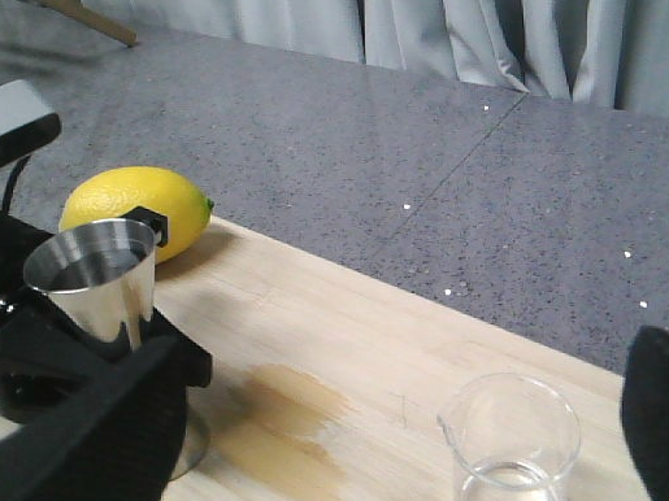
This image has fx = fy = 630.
Prompt: moving the gripper right: does that increase its distance from the wooden cutting board located at column 339, row 366?
Response: yes

Prompt: Is the robot's gripper left of the brownish wet stain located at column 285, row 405 in this frame?
Response: no

Prompt: Does moving the gripper forward 10 centimetres result in the fingertips stopping short of the wooden cutting board located at column 339, row 366?
Response: yes

